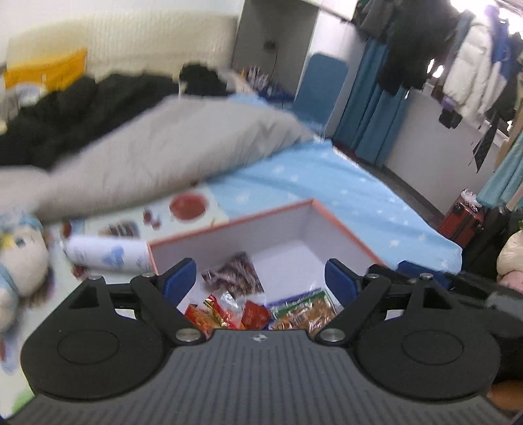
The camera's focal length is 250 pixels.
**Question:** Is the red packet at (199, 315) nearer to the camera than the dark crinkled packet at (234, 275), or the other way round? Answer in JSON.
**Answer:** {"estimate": "red packet"}

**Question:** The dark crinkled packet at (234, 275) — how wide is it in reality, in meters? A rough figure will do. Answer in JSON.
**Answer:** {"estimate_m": 0.10}

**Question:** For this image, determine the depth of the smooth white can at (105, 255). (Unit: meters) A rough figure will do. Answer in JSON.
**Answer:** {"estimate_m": 0.36}

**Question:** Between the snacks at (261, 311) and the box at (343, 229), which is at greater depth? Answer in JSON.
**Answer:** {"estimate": "box"}

